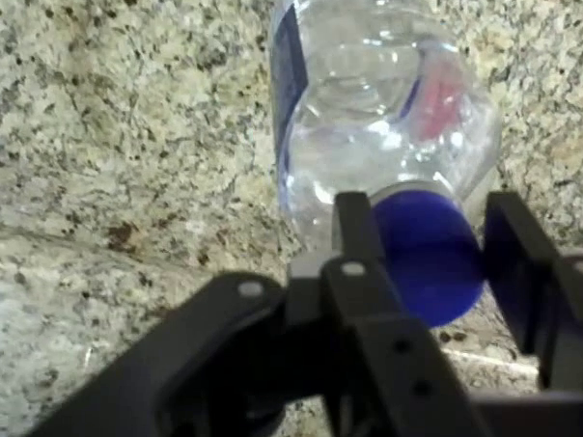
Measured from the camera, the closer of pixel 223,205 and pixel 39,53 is pixel 39,53.
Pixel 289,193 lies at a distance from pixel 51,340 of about 272mm.
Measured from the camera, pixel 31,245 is 403mm away.
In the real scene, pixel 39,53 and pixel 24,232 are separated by 113mm, point to point.
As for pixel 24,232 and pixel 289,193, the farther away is pixel 24,232.
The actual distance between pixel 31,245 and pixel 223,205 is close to 149mm.
